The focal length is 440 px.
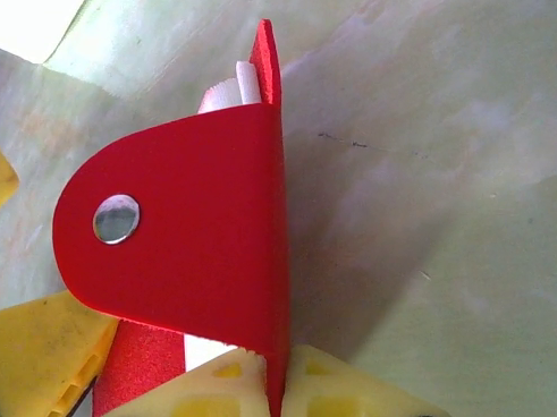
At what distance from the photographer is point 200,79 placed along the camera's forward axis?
0.187 meters

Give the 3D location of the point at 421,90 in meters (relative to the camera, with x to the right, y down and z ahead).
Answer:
(0.036, -0.030, 0.113)

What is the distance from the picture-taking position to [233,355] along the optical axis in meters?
0.089

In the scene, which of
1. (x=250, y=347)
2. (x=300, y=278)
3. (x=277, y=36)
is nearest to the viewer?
(x=250, y=347)

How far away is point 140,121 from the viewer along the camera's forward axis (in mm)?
218

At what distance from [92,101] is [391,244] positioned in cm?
22.7

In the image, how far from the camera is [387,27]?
12.4cm

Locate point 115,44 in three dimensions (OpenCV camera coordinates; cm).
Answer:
(-9.9, -10.0, 26.2)

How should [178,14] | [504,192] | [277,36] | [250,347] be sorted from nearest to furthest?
[250,347] < [504,192] < [277,36] < [178,14]

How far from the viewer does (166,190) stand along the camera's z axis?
8.4 centimetres

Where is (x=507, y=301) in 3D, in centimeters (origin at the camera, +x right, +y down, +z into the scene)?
(4.6, 1.9, 9.0)

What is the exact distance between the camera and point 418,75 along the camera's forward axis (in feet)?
0.374

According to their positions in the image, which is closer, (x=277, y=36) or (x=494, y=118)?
(x=494, y=118)

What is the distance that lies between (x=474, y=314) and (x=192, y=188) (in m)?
0.064

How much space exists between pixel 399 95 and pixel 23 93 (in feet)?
1.280

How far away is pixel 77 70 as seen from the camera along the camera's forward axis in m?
0.300

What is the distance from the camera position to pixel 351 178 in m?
0.123

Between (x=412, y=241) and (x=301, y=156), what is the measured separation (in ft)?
0.151

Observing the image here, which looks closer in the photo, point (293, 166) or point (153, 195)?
point (153, 195)

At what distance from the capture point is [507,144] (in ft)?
0.314

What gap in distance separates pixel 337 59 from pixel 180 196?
0.077 metres

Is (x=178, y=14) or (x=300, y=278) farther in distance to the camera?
(x=178, y=14)
